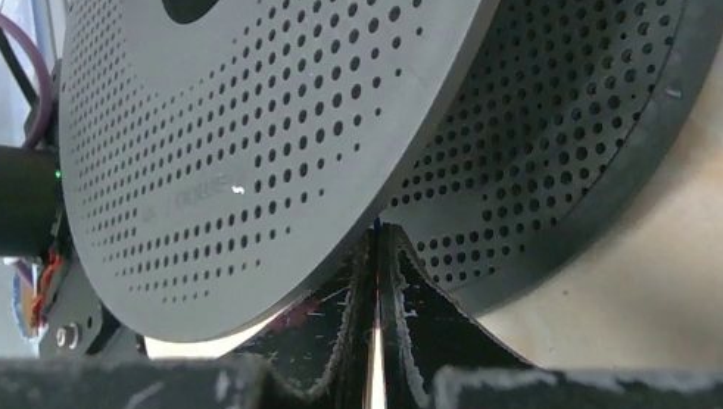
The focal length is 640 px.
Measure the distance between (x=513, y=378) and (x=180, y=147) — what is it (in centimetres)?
11.6

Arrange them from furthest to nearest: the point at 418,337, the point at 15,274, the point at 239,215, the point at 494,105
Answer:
the point at 15,274
the point at 494,105
the point at 239,215
the point at 418,337

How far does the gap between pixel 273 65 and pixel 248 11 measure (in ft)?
0.055

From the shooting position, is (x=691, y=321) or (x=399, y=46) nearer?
(x=399, y=46)

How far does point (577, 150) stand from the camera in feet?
0.449

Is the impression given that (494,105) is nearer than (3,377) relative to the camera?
No

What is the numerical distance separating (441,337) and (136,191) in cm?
9.6

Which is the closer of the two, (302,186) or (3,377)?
(3,377)

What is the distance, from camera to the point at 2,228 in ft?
1.140

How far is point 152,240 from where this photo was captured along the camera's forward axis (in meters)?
0.142

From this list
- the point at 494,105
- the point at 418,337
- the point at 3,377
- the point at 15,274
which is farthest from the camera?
the point at 15,274

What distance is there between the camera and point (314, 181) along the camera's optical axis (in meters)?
0.100

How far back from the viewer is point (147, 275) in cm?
14.1

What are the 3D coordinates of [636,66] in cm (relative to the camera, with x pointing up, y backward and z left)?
(2.9, -12.8, -5.7)

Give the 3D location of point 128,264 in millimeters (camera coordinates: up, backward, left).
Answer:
(-13, -150, 53)

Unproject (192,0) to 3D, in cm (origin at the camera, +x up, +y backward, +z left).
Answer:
(4.9, -15.2, 4.1)

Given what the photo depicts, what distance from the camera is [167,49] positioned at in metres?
0.149

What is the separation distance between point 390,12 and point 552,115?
63 millimetres

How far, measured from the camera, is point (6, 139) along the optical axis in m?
0.494

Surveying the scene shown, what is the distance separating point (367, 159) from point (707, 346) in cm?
8.0

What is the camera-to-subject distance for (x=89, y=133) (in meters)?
0.182

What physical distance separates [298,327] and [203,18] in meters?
0.078

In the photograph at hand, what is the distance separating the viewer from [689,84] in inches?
4.84
